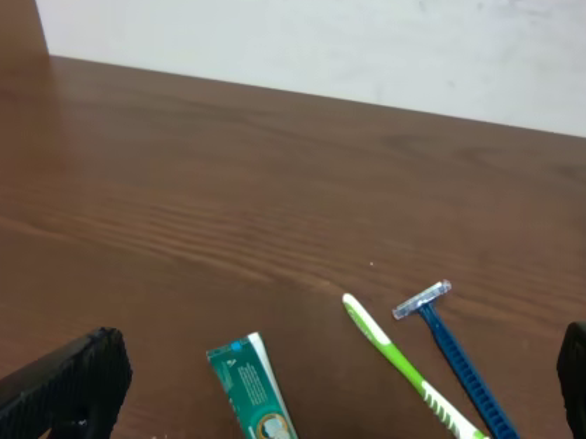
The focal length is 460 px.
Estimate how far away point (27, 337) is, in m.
0.277
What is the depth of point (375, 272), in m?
0.349
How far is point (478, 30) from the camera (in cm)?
53.8
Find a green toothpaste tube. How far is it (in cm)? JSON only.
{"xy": [240, 362], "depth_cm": 26.4}
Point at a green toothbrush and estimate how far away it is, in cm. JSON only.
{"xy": [452, 418], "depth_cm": 24.5}
